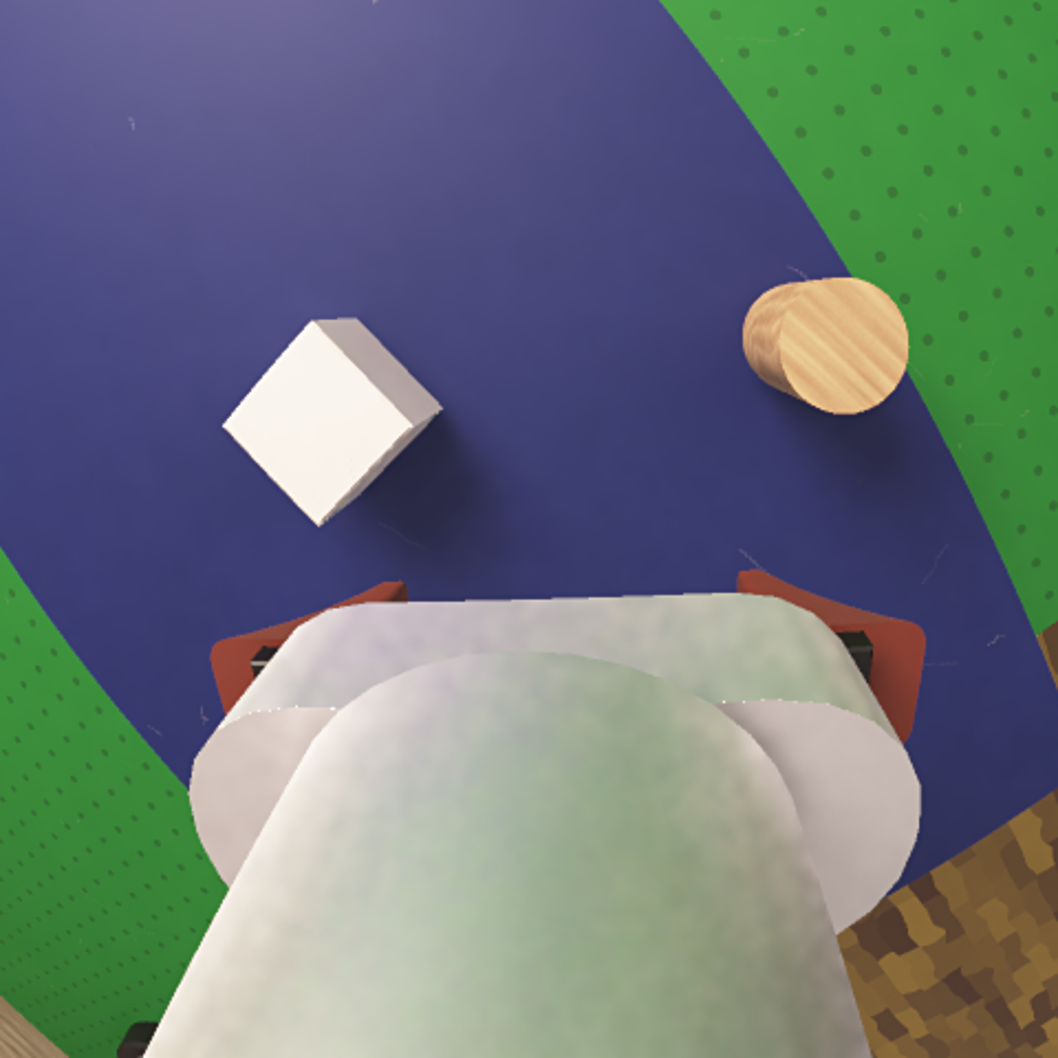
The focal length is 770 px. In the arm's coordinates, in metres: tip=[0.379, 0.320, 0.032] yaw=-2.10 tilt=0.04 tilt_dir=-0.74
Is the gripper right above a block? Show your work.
Block: at (331, 415)
Spot straight below the gripper: (583, 481)
Offset right in the image ≈ -0.070 m
Offset up in the image ≈ 0.032 m
Image right, in the arm's axes = (cos(yaw), sin(yaw)) = (cos(-2.10), sin(-2.10)) = (-0.505, -0.863)
Image up, in the arm's axes = (-sin(yaw), cos(yaw)) = (0.863, -0.505)
Move = offset right × image right + offset up × image up = -0.070 × (-0.505, -0.863) + 0.032 × (0.863, -0.505) = (0.063, 0.044) m
Target = tip + move = (0.379, 0.320) + (0.063, 0.044) = (0.442, 0.364) m
Length of the move = √(0.063² + 0.044²) = 0.077 m
Lined up (within 0.02 m)? 0.077 ≥ 0.02, so no
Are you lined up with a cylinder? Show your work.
Cylinder: at (827, 342)
Spot straight below the gripper: (583, 481)
Offset right in the image ≈ 0.068 m
Offset up in the image ≈ 0.048 m
Image right, in the arm's axes = (cos(yaw), sin(yaw)) = (cos(-2.10), sin(-2.10)) = (-0.505, -0.863)
Image up, in the arm's axes = (-sin(yaw), cos(yaw)) = (0.863, -0.505)
Move = offset right × image right + offset up × image up = 0.068 × (-0.505, -0.863) + 0.048 × (0.863, -0.505) = (0.007, -0.083) m
Target = tip + move = (0.379, 0.320) + (0.007, -0.083) = (0.386, 0.237) m
Length of the move = √(0.007² + (-0.083)²) = 0.083 m
Lined up (within 0.02 m)? 0.083 ≥ 0.02, so no
